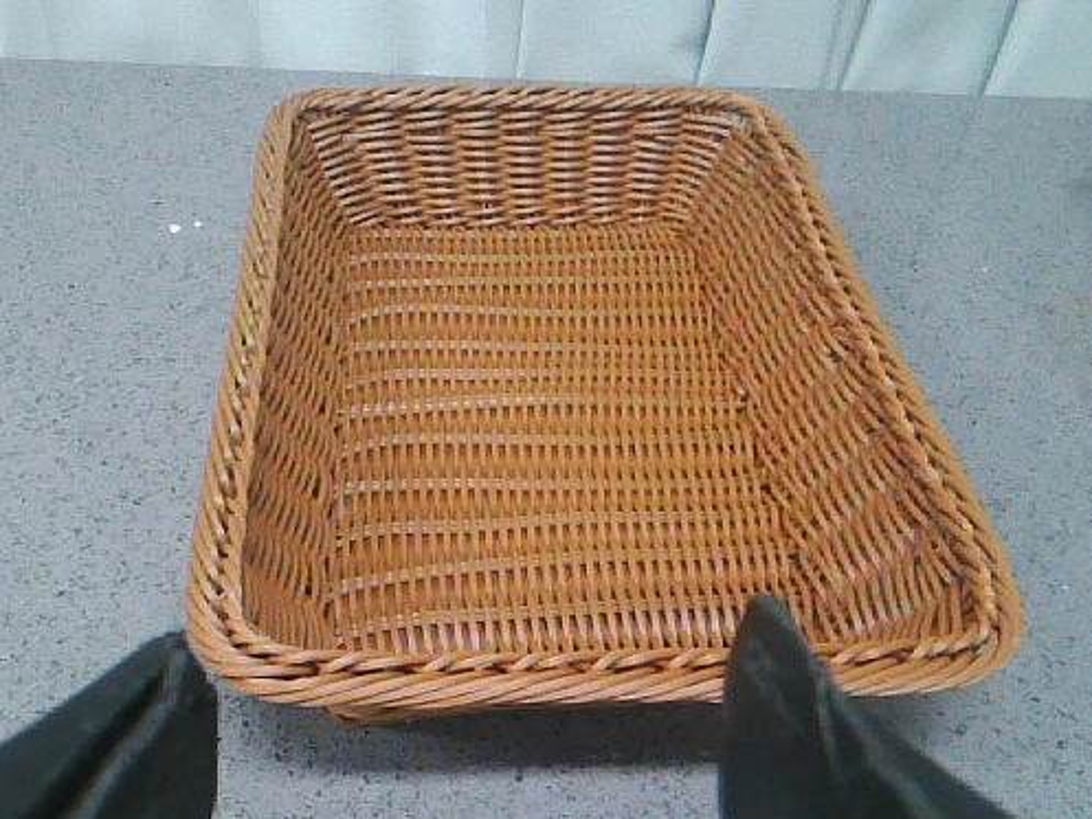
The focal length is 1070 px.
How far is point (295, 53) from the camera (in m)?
0.67
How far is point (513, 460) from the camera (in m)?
0.42
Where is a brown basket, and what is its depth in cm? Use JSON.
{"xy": [567, 389], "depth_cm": 45.4}
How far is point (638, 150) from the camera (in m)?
0.53
